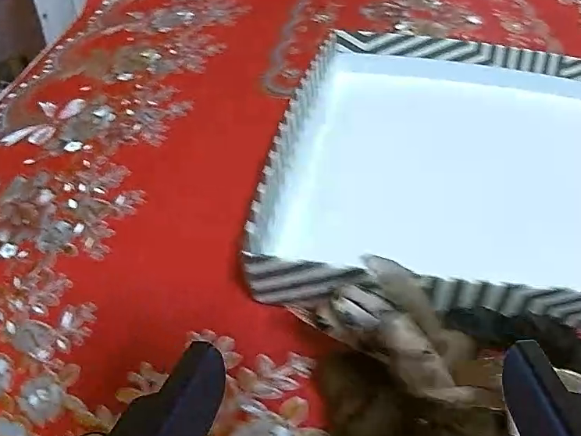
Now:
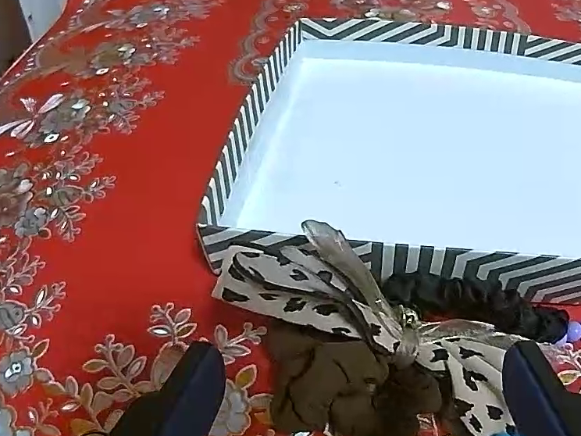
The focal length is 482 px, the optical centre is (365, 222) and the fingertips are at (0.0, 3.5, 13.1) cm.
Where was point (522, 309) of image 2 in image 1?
[576, 345]
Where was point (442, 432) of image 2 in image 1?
out of view
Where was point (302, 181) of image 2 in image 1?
[345, 204]
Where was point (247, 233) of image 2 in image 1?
[298, 263]
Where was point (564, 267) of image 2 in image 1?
out of view
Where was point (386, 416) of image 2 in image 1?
out of view
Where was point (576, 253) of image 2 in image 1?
out of view
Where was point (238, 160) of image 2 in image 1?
[280, 182]
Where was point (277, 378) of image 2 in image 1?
[330, 415]
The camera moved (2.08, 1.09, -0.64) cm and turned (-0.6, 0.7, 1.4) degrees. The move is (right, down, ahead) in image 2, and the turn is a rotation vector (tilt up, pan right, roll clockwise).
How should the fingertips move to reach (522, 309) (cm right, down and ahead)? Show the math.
In image 1: (576, 345)
Lens distortion: too large to triangulate
Estimated depth ≈ 19.8 cm
Right of the camera ≈ 6.8 cm
Down from the camera ≈ 3.8 cm
Offset = (right, down, depth) − fingertips = (6.8, 3.8, 19.8) − (0.0, 3.5, 13.1) = (6.8, 0.3, 6.7) cm
Is that point where the fingertips would close? no
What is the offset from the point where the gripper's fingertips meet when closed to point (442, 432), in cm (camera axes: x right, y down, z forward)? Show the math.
In image 1: out of view, so can't triangulate
Estimated depth ≈ 17.9 cm
Right of the camera ≈ 3.1 cm
Down from the camera ≈ 8.4 cm
Offset = (right, down, depth) − fingertips = (3.1, 8.4, 17.9) − (0.0, 3.5, 13.1) = (3.1, 4.9, 4.8) cm
Is that point where the fingertips would close? no
